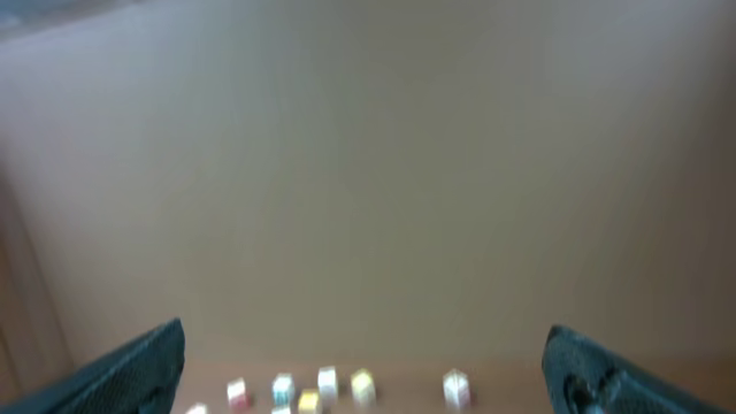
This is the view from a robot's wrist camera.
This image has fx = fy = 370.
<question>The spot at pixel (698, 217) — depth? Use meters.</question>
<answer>Its depth is about 0.553 meters.</answer>
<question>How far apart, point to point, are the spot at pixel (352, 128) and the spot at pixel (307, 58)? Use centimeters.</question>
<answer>Estimated: 13.9 centimeters.</answer>
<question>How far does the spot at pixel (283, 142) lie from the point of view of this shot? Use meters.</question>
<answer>The spot at pixel (283, 142) sits about 0.678 meters away.</answer>
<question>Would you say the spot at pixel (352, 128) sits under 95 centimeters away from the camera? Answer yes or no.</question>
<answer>yes</answer>
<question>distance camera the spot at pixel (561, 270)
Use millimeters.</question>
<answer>It's about 617 millimeters away.</answer>
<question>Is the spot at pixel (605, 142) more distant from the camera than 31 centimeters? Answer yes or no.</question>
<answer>yes</answer>
